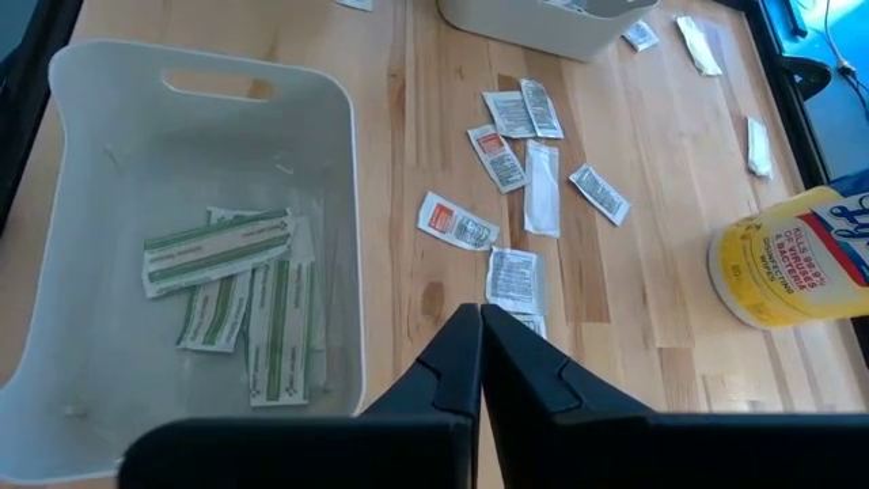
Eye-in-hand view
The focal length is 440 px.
Would moving the long pale strip wrapper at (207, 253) rightward in the camera view bring it horizontally closer to the orange-printed packet at (444, 222)? Answer: Yes
Which vertical edge of the picture, right or left, is furthest from the long pale strip wrapper? Answer: Right
